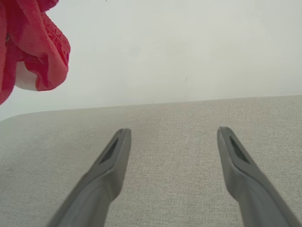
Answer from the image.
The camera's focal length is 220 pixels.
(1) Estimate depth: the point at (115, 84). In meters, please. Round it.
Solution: 0.72 m
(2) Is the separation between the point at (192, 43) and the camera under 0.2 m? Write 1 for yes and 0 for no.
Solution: 0
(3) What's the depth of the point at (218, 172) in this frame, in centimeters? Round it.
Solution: 26 cm
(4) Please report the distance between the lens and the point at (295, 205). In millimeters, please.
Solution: 196 mm
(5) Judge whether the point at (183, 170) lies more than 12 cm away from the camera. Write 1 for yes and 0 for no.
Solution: 1
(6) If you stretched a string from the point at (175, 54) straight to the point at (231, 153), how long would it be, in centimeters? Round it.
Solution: 56 cm
